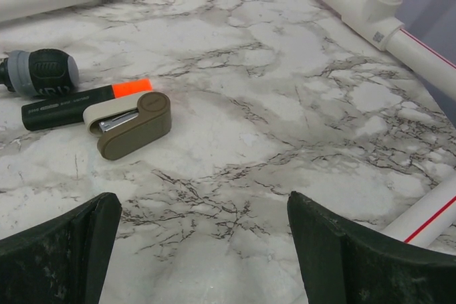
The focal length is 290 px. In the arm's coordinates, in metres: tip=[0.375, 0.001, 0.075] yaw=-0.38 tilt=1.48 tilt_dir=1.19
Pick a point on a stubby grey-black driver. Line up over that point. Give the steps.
Stubby grey-black driver: pixel (34, 70)
Where the gripper would land: (198, 240)
Gap right in the image ≈ -0.134 m
Gap up in the image ≈ 0.117 m
Image right, in the arm's axes = (cos(yaw), sin(yaw)) = (cos(-0.38), sin(-0.38)) = (0.929, -0.371)
Image up, in the arm's axes = (-sin(yaw), cos(yaw)) = (0.371, 0.929)
Move = gap right × image right + gap up × image up = -0.134 × (0.929, -0.371) + 0.117 × (0.371, 0.929) = (-0.081, 0.158) m
New position = tip + move = (0.375, 0.001) + (-0.081, 0.158) = (0.294, 0.159) m
Distance to move = √((-0.081)² + 0.158²) = 0.178 m
Lined up before moving (within 0.02 m)? 0.178 ≥ 0.02, so no
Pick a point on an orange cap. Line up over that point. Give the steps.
Orange cap: pixel (131, 87)
Where the gripper would land: (198, 240)
Gap right in the image ≈ -0.061 m
Gap up in the image ≈ 0.121 m
Image right, in the arm's axes = (cos(yaw), sin(yaw)) = (cos(-0.38), sin(-0.38)) = (0.929, -0.371)
Image up, in the arm's axes = (-sin(yaw), cos(yaw)) = (0.371, 0.929)
Move = gap right × image right + gap up × image up = -0.061 × (0.929, -0.371) + 0.121 × (0.371, 0.929) = (-0.012, 0.135) m
New position = tip + move = (0.375, 0.001) + (-0.012, 0.135) = (0.363, 0.136) m
Distance to move = √((-0.012)² + 0.135²) = 0.136 m
Lined up before moving (within 0.02 m)? 0.136 ≥ 0.02, so no
